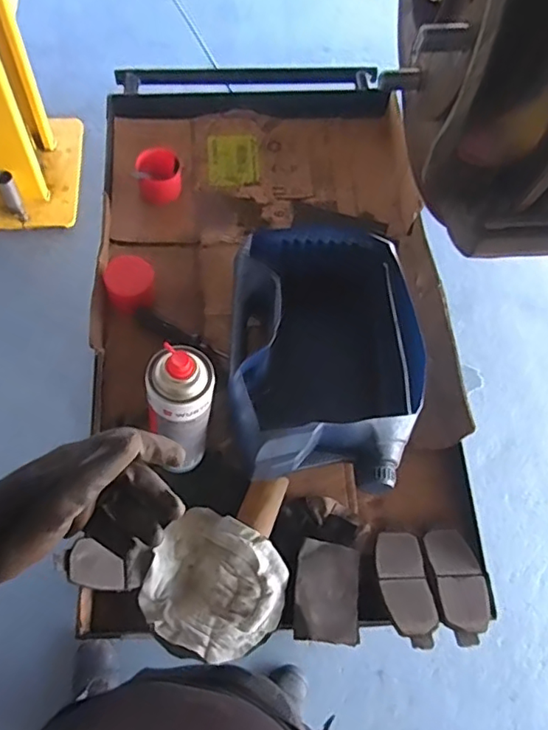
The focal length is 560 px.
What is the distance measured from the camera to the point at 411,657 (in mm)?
1339

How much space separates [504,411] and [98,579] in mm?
1387

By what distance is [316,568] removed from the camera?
613 millimetres

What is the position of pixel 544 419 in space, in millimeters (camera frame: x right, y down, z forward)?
(770, 159, 1648)

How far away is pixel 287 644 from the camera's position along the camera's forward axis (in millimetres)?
1312

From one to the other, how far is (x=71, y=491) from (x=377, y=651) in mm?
1265

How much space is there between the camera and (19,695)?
3.829ft

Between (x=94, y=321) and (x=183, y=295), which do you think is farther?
(x=183, y=295)

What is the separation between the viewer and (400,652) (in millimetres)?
1344

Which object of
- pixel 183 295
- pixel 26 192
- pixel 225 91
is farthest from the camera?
pixel 26 192

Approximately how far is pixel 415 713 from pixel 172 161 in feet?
4.282

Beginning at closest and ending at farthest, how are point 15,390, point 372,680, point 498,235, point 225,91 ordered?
point 498,235 → point 225,91 → point 372,680 → point 15,390

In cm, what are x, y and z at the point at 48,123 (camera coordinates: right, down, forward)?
(-78.4, -83.2, 196.4)

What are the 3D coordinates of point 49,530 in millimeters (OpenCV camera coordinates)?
(-130, 96, 307)

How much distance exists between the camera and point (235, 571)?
598 millimetres

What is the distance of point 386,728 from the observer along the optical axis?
4.156 ft

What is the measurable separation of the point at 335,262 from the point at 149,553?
0.431 meters

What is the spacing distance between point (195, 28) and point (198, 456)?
2247mm

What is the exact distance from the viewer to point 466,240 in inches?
12.75

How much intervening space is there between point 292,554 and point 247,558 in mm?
57

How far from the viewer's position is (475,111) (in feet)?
1.088

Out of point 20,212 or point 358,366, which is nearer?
point 358,366

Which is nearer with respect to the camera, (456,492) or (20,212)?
(456,492)
